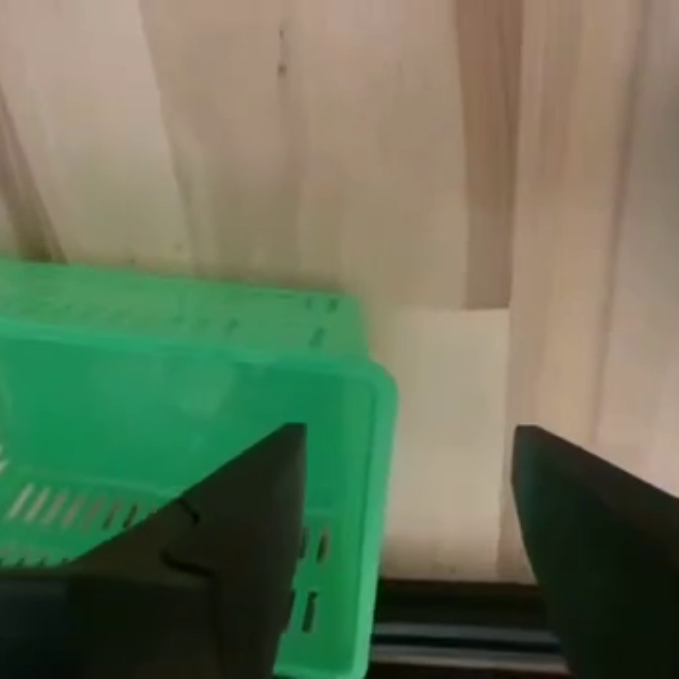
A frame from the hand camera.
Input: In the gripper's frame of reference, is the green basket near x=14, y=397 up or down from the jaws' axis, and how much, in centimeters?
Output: down 3.7 cm
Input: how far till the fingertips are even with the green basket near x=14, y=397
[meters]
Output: approximately 0.099 m
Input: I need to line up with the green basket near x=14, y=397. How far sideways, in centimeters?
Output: left 13.4 cm
